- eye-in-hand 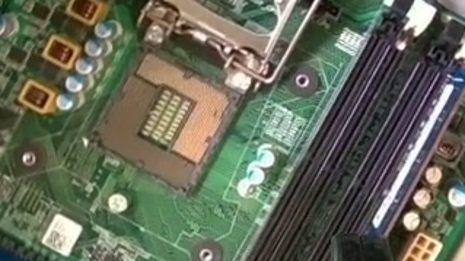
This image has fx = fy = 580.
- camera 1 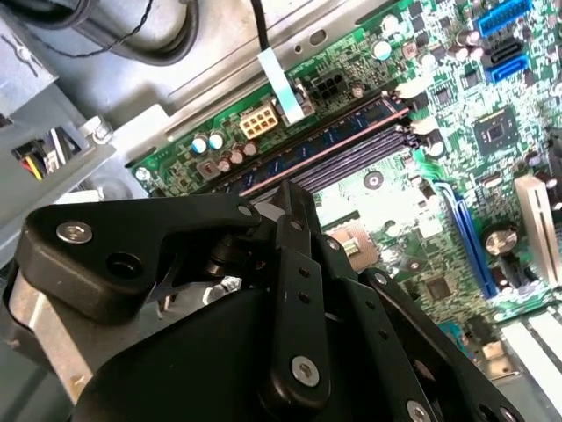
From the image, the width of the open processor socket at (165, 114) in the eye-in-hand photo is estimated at forty-one millimetres.
